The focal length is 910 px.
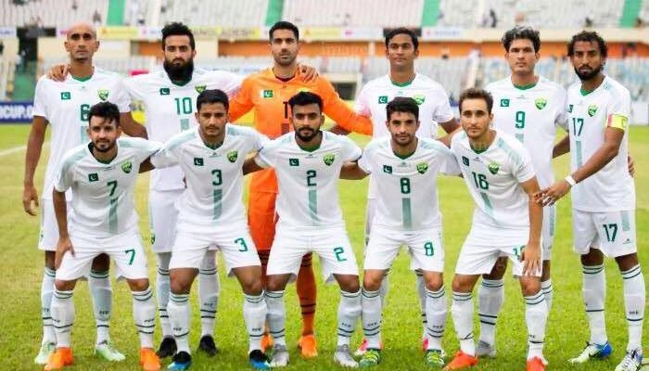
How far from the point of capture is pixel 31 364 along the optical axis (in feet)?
20.0

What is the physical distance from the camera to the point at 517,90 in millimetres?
6176

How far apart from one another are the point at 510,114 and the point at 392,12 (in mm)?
39952

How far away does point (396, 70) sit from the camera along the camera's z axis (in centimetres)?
647

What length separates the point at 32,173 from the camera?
641 centimetres

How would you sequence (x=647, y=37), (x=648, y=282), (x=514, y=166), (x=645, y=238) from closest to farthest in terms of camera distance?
1. (x=514, y=166)
2. (x=648, y=282)
3. (x=645, y=238)
4. (x=647, y=37)

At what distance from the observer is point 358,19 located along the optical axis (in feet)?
147

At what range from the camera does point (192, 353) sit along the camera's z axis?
250 inches

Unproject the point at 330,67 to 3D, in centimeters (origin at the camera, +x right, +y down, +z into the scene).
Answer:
(27, -520, 3997)

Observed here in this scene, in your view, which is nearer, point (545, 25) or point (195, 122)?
point (195, 122)

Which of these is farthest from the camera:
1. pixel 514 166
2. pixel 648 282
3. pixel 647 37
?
pixel 647 37

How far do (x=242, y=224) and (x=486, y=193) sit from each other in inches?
64.1

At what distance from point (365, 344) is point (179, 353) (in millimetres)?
1271

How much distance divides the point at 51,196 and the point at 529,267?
3.22 metres

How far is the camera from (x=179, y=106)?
6367 millimetres

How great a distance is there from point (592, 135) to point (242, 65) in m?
33.1

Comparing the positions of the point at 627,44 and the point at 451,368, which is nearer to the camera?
the point at 451,368

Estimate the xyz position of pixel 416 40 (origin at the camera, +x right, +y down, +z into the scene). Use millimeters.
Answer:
(647, -1018, 6371)

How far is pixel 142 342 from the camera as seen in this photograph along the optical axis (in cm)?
600

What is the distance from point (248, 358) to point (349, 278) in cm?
89

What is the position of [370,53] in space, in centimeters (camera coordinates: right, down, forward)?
(213, -612, 4206)

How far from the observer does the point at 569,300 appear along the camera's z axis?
8250 millimetres

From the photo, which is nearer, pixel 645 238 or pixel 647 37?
pixel 645 238
